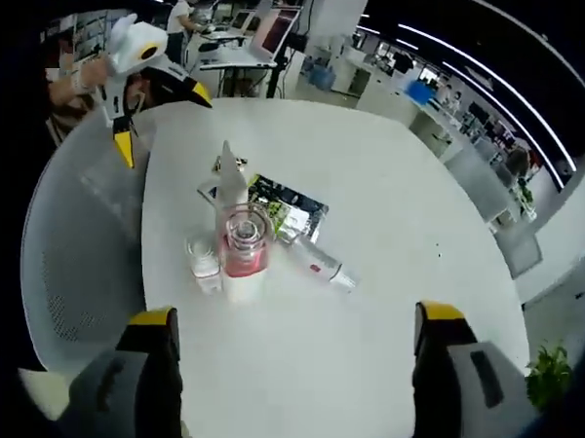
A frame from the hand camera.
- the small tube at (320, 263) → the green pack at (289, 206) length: 12.6 centimeters
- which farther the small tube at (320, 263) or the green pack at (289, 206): the green pack
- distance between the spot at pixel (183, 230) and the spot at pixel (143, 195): 12.1 centimeters
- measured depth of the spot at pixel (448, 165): 85.6 centimeters
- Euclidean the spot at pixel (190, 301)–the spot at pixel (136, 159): 34.6 centimeters
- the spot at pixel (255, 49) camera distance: 62.5 centimeters
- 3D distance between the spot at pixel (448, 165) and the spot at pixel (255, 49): 111.9 centimeters
